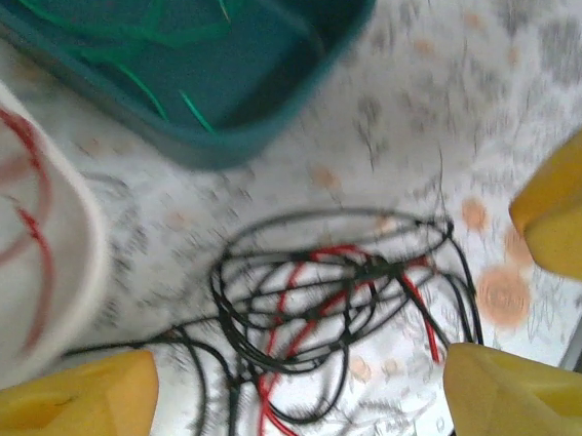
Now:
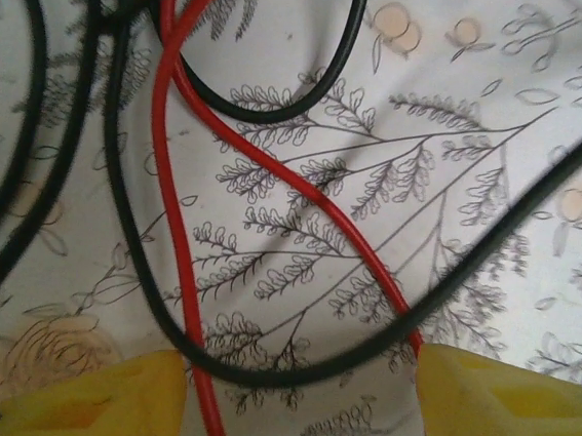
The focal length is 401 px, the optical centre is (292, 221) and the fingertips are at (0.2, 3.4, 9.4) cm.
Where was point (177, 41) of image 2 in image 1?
[267, 397]
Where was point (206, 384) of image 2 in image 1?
out of view
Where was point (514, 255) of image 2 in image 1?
out of view
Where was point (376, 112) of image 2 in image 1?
[352, 411]
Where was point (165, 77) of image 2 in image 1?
[262, 413]
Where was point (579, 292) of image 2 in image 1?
out of view
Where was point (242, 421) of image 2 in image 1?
out of view
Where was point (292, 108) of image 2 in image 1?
[315, 415]
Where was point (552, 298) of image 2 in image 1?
out of view
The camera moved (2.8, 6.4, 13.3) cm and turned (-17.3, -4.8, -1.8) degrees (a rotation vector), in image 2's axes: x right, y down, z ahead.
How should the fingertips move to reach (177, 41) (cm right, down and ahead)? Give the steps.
Same point in image 1: (267, 397)
Lens distortion: small
Corrected for the turn = (267, 397) rotated by (17.3, 4.8, 1.8) degrees = (298, 265)
Disparity in y = 265 - 41 = 224 px
Pixels from centre = 265 - 221 = 44 px
Depth = (focal length * move down - pixels from centre * move ahead) / disparity = (401 * 6.4 - 44 * 13.3) / 224 = (2566.4 - 585.2) / 224 = 1981.2 / 224 = 8.8 cm
Right of the camera = (x - centre x) * depth / focal length = (177 - 292) * 8.8 / 401 = -2.5 cm
Down from the camera = (y - centre y) * depth / focal length = (41 - 221) * 8.8 / 401 = -4.0 cm
Offset = (right, down, depth) - fingertips = (-2.5, -4.0, 8.8) - (0.2, 3.4, 9.4) = (-2.7, -7.4, -0.6) cm
Between the fingers? no
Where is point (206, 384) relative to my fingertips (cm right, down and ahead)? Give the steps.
Same point in image 1: out of view, so can't triangulate
Estimated depth: about 9.3 cm
Right of the camera = (x - centre x) * depth / focal length = (206 - 292) * 9.3 / 401 = -2.0 cm
Down from the camera = (y - centre y) * depth / focal length = (384 - 221) * 9.3 / 401 = 3.8 cm
Offset = (right, down, depth) - fingertips = (-2.0, 3.8, 9.3) - (0.2, 3.4, 9.4) = (-2.2, 0.4, -0.1) cm
Between the fingers? maybe
